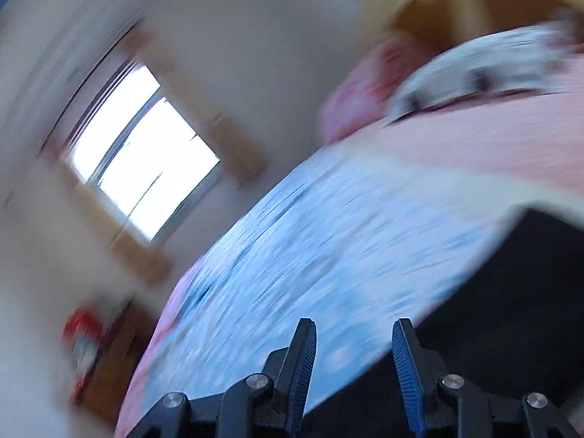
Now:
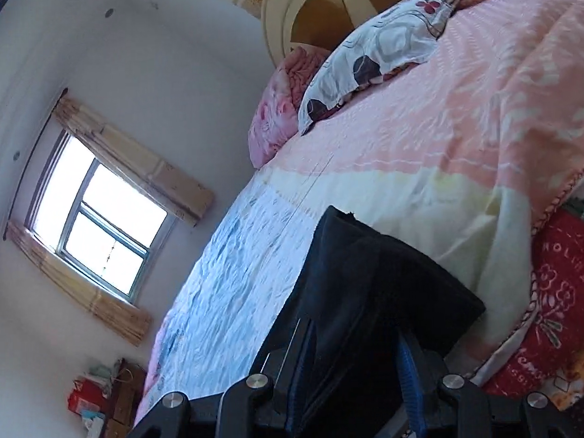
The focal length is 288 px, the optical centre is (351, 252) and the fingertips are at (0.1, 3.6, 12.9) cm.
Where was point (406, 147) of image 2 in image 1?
[564, 172]
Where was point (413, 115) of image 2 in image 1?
[560, 145]
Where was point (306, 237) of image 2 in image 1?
[445, 222]
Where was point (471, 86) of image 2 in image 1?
out of view
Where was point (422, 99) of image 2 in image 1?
[565, 133]
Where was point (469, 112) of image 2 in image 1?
out of view
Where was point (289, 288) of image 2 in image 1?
[430, 267]
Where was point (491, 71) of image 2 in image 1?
out of view
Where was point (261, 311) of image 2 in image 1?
[371, 285]
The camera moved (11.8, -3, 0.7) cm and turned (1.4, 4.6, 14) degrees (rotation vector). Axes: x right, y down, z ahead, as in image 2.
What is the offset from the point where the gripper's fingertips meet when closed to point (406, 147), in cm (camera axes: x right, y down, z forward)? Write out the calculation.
Same point in image 1: (564, 172)
Lens distortion: too large to triangulate
Depth ≈ 20.9 cm
Right of the camera ≈ 4.2 cm
Down from the camera ≈ -8.1 cm
Offset = (right, down, depth) - fingertips = (4.2, -8.1, 20.9) - (0.1, 3.6, 12.9) = (4.1, -11.7, 8.0) cm
Between the fingers? no
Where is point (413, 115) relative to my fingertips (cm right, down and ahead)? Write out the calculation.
Same point in image 1: (560, 145)
Lens distortion: too large to triangulate
Depth ≈ 24.1 cm
Right of the camera ≈ 5.8 cm
Down from the camera ≈ -12.8 cm
Offset = (right, down, depth) - fingertips = (5.8, -12.8, 24.1) - (0.1, 3.6, 12.9) = (5.7, -16.4, 11.2) cm
Between the fingers? no
